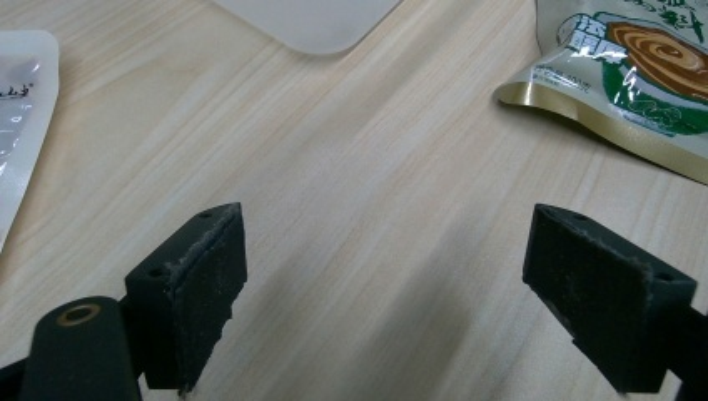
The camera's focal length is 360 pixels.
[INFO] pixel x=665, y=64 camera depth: 14.8 centimeters.
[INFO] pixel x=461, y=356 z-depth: 11.3 centimeters.
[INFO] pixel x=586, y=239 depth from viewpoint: 7.6 centimeters.
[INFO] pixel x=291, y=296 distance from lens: 11.8 centimeters.
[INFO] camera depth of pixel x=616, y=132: 14.4 centimeters.
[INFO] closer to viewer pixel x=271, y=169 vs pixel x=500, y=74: Pixel x=271, y=169.
